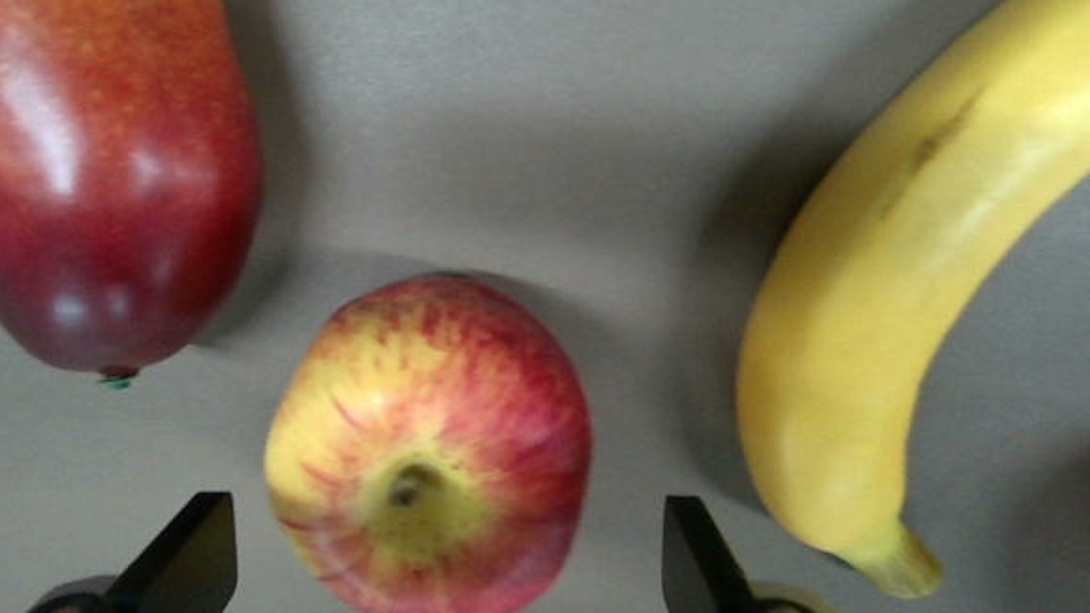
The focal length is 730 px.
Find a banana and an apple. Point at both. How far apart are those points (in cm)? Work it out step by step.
Banana: at (980, 147), depth ≈ 14.8 cm
Apple: at (427, 457), depth ≈ 14.3 cm
Difference across the image ≈ 12.8 cm
Depth difference = 14.8 − 14.3 = 0.5 cm
Distance = √(difference across the image² + depth difference²) = √(12.8² + 0.5²) = 12.8 cm
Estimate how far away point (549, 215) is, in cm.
19.3
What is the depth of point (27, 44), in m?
0.133
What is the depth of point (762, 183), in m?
0.189
